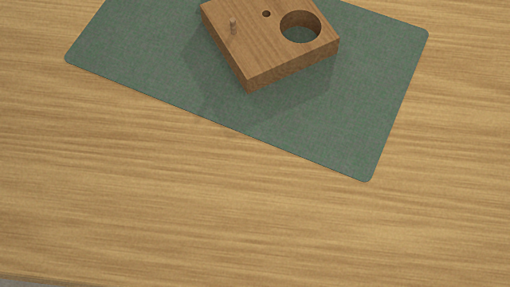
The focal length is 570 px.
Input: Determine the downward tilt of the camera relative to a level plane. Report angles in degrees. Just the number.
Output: 63
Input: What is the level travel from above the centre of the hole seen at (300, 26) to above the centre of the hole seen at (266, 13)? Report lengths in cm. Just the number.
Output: 4.5
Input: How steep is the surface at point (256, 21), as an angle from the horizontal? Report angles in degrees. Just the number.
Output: 0
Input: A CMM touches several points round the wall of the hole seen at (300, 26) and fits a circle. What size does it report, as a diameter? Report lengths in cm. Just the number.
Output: 5.0
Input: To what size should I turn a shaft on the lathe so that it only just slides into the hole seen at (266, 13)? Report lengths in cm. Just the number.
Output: 1.1
